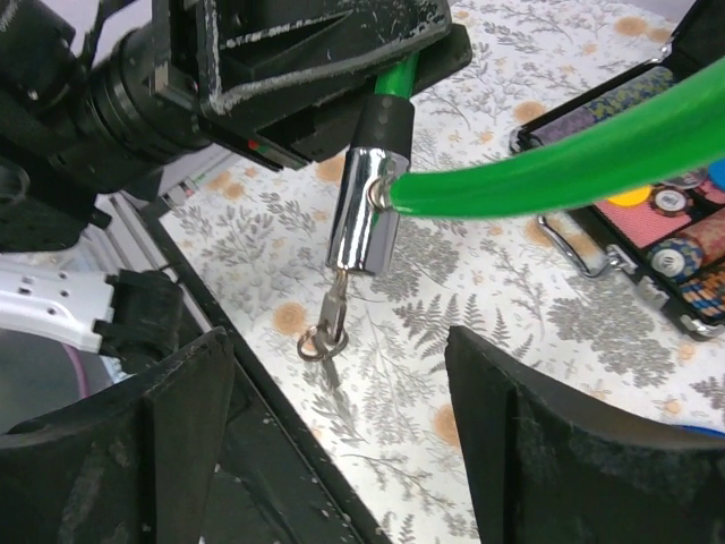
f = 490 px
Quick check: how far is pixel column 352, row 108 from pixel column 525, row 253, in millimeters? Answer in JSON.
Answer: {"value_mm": 413}
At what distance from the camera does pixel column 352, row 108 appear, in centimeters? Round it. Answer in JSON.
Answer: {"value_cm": 18}
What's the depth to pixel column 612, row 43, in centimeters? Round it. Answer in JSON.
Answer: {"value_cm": 68}
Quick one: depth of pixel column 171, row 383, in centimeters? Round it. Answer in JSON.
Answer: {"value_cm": 10}
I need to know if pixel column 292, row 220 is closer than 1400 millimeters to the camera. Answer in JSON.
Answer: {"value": true}
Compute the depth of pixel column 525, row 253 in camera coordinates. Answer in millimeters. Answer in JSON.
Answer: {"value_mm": 548}
